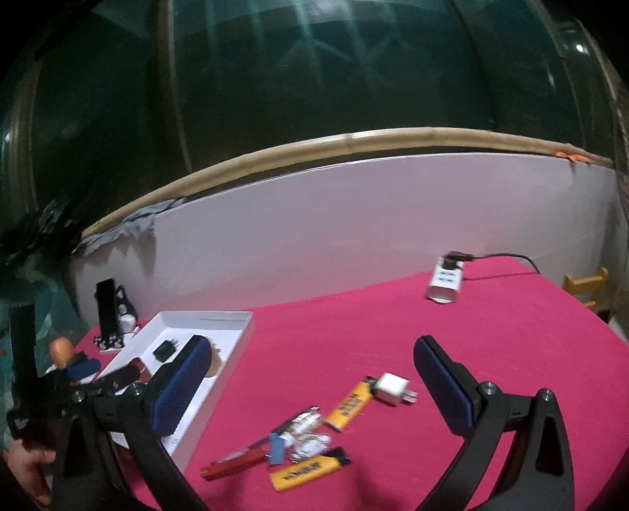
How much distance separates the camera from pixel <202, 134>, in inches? Roughly 20.3 inches.
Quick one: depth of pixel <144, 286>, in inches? Roughly 18.1 inches.
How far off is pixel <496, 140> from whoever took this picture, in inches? Roughly 16.2 inches.
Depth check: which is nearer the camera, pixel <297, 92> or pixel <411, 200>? Pixel <411, 200>.
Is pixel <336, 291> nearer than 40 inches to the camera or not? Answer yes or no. Yes.
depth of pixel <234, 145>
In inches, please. Roughly 21.2 inches.
